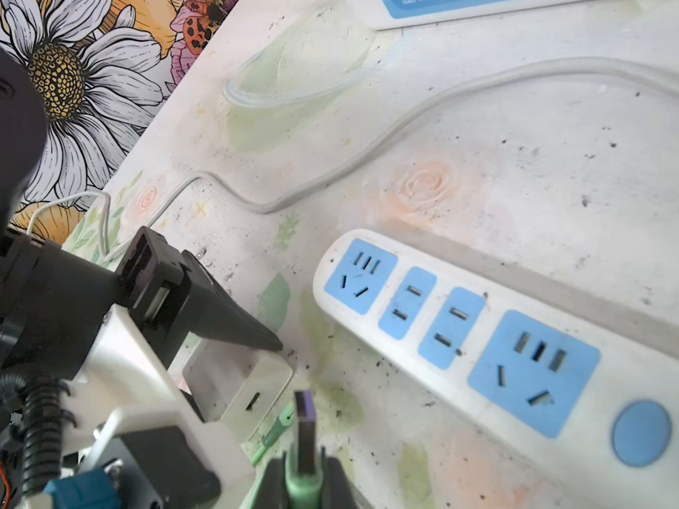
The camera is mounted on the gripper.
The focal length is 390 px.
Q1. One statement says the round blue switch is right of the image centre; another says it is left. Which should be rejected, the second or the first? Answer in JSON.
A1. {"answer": "the second"}

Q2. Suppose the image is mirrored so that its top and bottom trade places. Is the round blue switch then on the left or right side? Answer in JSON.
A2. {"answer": "right"}

